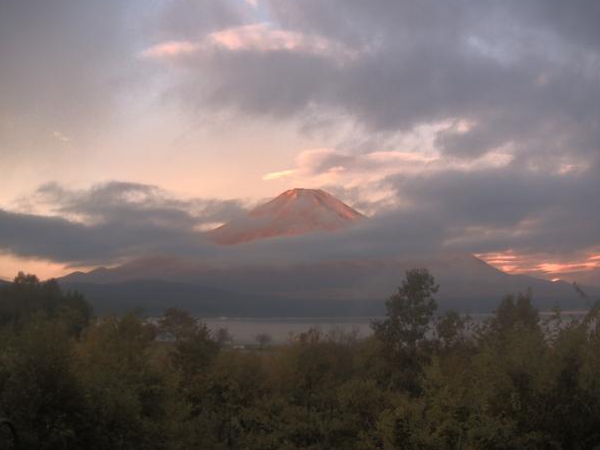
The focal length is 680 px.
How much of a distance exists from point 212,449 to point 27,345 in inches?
424

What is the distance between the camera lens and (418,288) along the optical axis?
45659 mm

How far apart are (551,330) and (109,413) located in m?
10.9

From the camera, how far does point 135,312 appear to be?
29.4 metres

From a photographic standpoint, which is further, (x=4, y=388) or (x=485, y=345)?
(x=485, y=345)

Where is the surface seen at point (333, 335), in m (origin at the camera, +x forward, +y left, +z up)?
(47.89, -2.34, -7.82)

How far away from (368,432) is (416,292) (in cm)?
2394

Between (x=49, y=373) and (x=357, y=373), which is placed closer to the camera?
(x=49, y=373)

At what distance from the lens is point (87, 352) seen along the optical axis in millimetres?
22033

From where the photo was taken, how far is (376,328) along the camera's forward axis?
1817 inches

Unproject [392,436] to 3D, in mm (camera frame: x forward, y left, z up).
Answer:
(18914, -2574, -5889)

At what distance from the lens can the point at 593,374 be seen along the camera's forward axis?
15474 millimetres

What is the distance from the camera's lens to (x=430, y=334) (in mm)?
46826

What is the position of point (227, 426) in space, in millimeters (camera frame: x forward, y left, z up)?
(31679, 3367, -9383)

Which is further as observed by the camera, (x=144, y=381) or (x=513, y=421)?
(x=144, y=381)

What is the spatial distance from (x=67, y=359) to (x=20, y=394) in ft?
3.84

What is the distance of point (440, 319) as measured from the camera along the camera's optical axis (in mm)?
46890

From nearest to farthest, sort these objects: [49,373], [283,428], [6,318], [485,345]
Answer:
[49,373] → [485,345] → [283,428] → [6,318]

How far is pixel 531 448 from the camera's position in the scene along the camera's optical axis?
49.3ft

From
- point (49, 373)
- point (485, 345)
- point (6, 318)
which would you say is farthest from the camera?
point (6, 318)

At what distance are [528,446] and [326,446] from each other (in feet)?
34.2

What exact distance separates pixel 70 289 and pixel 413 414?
63.5 metres

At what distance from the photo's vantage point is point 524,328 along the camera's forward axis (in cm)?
1780
